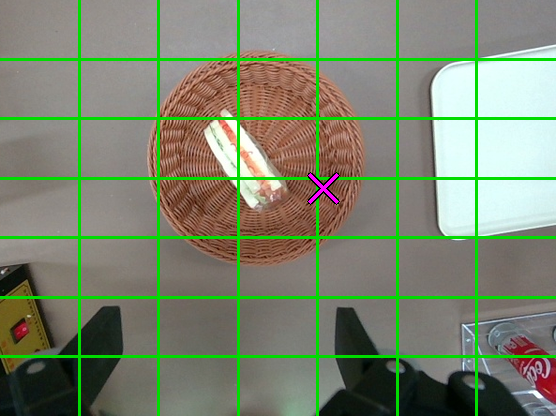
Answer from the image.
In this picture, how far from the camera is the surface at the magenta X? 54.3 centimetres
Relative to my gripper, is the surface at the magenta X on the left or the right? Right
